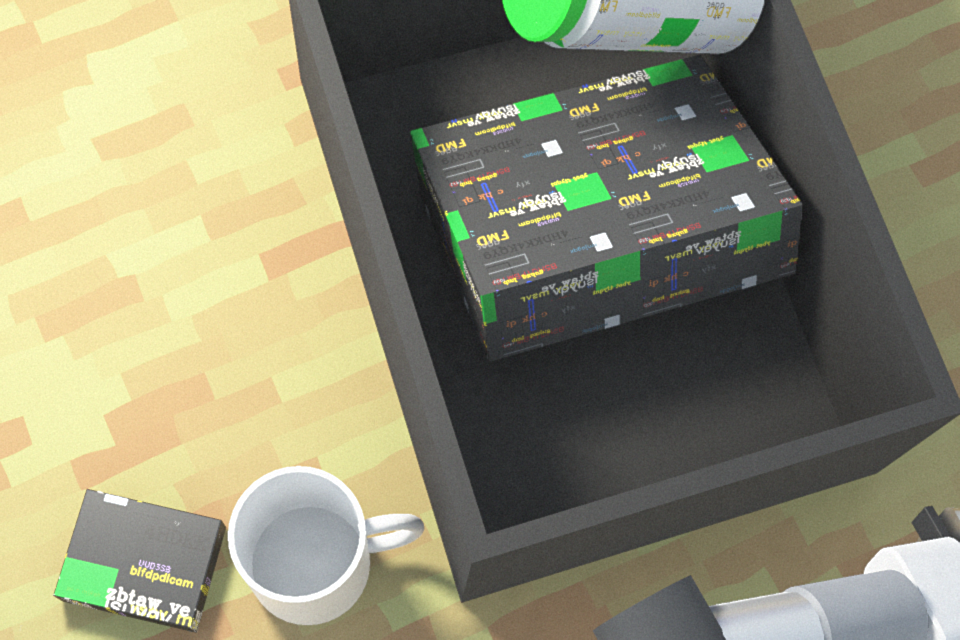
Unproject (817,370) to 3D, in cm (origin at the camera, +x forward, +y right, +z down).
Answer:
(104.2, 23.7, 3.5)

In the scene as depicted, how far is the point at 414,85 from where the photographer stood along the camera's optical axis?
43.16 inches

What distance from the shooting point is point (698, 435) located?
1.023 meters

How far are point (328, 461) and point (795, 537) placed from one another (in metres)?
0.321

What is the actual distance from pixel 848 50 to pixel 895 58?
0.118 feet

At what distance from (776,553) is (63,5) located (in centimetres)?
65.1

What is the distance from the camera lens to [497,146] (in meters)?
1.004

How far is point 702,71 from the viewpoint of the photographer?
103.9cm

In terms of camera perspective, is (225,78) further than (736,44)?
Yes

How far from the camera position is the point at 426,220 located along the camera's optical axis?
41.87 inches

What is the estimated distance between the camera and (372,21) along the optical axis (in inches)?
40.27

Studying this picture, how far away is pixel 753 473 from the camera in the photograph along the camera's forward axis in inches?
33.28

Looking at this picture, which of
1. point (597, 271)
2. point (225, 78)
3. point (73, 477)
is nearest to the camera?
point (597, 271)

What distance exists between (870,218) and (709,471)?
18.9cm

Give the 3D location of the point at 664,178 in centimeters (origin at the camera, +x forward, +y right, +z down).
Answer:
(96.9, 12.0, -9.2)

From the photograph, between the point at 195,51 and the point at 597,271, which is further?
the point at 195,51

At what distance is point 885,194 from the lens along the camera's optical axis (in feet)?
3.576

